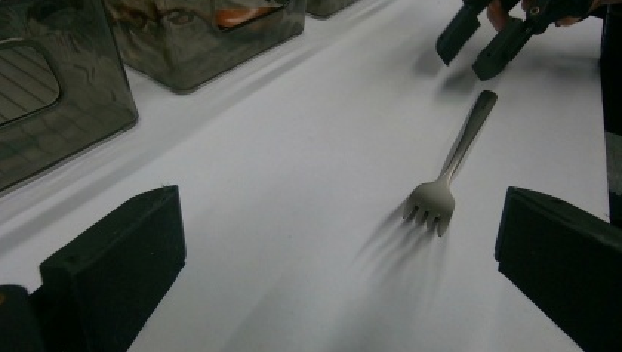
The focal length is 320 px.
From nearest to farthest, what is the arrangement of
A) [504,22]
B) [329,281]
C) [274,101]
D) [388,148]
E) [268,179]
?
[329,281], [268,179], [388,148], [274,101], [504,22]

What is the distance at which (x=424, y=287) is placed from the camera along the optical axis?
14.5cm

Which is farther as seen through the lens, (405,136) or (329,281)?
(405,136)

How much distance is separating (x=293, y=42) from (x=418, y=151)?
0.16 m

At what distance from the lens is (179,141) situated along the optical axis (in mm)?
190

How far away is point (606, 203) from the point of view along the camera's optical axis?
7.61 inches

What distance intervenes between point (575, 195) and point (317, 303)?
175mm

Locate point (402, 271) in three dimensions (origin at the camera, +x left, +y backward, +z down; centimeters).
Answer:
(-4.2, -14.9, 4.4)

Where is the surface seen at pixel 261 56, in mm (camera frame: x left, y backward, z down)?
(41, -264, -98)

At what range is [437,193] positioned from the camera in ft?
0.59

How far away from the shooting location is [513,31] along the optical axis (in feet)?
0.72

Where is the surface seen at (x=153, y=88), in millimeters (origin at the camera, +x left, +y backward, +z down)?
(108, -220, -61)

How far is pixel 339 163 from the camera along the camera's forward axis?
192 mm

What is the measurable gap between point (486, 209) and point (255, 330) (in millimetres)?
139

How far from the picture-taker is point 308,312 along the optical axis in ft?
0.43

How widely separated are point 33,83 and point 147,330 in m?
0.12

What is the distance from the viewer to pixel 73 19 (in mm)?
141

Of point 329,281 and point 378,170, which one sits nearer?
point 329,281

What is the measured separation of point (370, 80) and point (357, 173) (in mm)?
106

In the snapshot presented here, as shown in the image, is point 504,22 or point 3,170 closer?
point 3,170

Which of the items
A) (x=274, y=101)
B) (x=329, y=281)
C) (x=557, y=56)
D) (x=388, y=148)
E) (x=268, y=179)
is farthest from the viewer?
(x=557, y=56)

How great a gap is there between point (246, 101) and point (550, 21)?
21.0 cm

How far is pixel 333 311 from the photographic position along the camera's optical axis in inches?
5.24
